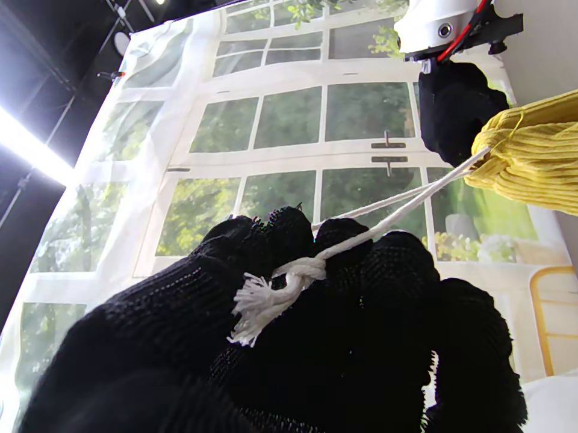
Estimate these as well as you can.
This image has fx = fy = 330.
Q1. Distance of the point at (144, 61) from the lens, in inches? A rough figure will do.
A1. 39 inches

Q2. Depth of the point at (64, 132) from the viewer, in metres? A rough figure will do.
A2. 1.76 metres

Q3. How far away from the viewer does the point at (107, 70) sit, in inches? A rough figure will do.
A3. 82 inches

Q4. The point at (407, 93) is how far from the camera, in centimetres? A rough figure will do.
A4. 75 centimetres

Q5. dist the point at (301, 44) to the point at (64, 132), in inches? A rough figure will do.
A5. 60 inches

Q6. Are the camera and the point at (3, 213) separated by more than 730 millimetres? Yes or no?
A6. yes

